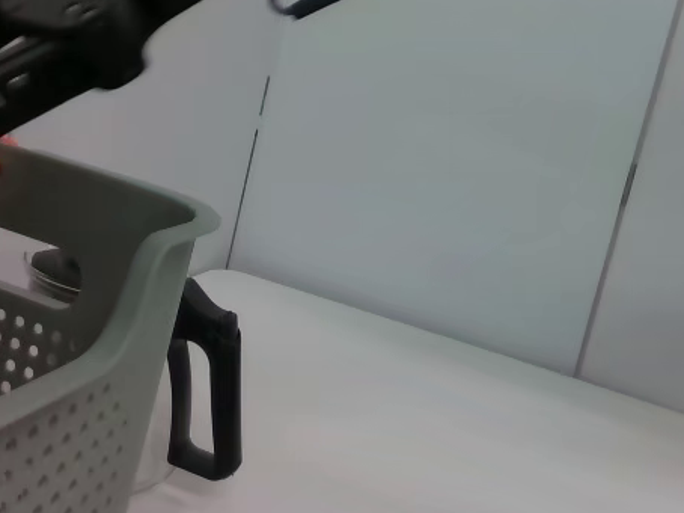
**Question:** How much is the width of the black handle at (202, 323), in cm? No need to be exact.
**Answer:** roughly 4 cm

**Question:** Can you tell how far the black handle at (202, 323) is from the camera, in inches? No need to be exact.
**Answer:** 20 in from the camera.

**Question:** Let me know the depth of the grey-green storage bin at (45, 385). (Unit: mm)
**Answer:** About 266 mm from the camera.

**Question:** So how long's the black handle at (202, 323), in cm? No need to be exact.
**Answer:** I'd say 10 cm.

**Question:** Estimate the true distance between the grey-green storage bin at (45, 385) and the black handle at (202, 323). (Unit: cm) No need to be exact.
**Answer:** Straight line: 23 cm.

